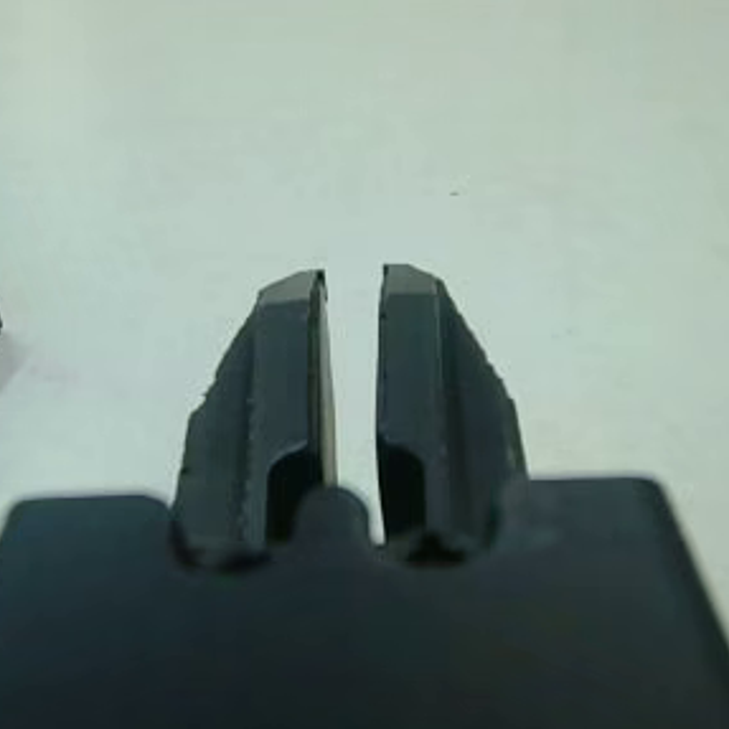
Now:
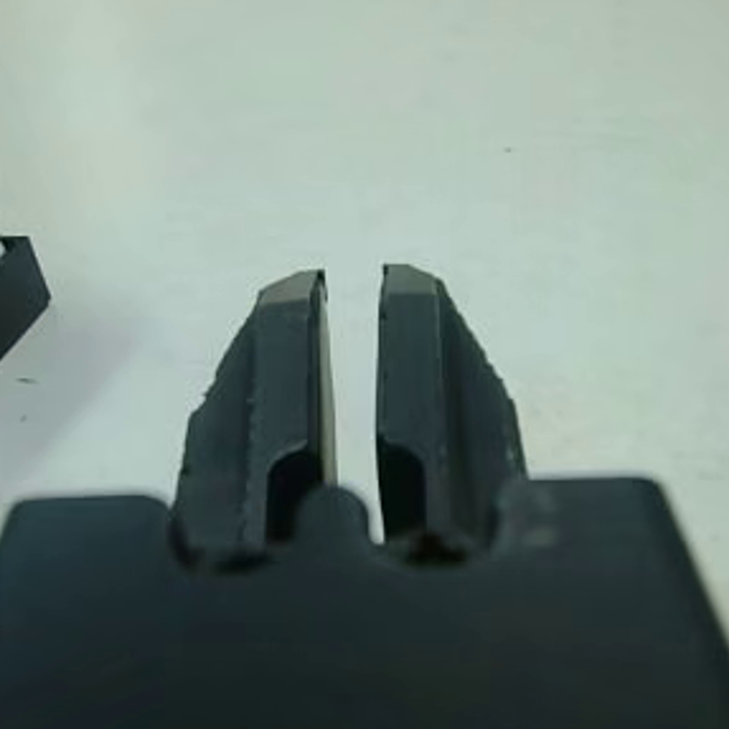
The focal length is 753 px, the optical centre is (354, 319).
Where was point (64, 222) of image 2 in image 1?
[12, 239]
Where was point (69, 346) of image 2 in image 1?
[19, 377]
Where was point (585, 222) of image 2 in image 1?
[519, 272]
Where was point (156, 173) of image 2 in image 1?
[109, 195]
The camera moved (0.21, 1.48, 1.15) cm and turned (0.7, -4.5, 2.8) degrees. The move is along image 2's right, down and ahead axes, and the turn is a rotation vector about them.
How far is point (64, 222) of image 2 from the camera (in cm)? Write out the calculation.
In image 1: (12, 239)
Lens distortion: small
Corrected for the turn = (12, 239) rotated by (-0.7, 4.5, -2.8) degrees = (78, 266)
Parallax in y = 266 - 222 = 44 px
Pixels from centre = 266 - 319 = -53 px
Depth = (focal length · move down - pixels from centre · move ahead) / parallax = (753 · 1.48 - (-53) · 1.15) / 44 = (1114.44 - (-60.95)) / 44 = 1175.39 / 44 = 26.7 cm
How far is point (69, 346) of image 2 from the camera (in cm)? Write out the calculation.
In image 1: (19, 377)
Lens distortion: small
Corrected for the turn = (19, 377) rotated by (-0.7, 4.5, -2.8) degrees = (91, 399)
Parallax in y = 399 - 346 = 53 px
Pixels from centre = 399 - 319 = 80 px
Depth = (focal length · move down - pixels from centre · move ahead) / parallax = (753 · 1.48 - 80 · 1.15) / 53 = (1114.44 - 92) / 53 = 1022.44 / 53 = 19.3 cm
